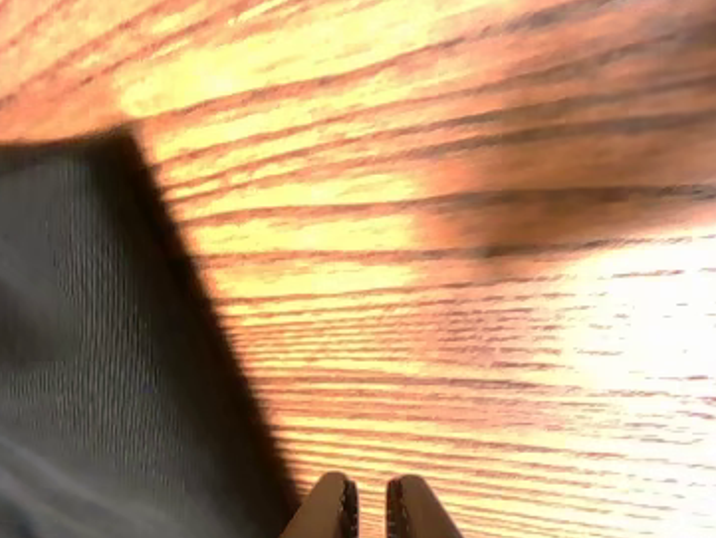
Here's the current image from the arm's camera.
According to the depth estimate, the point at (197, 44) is 10.9cm from the camera.
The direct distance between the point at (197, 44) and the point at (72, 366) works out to 9.0cm.
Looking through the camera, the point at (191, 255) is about 14.0cm away.
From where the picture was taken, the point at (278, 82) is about 10.5cm away.
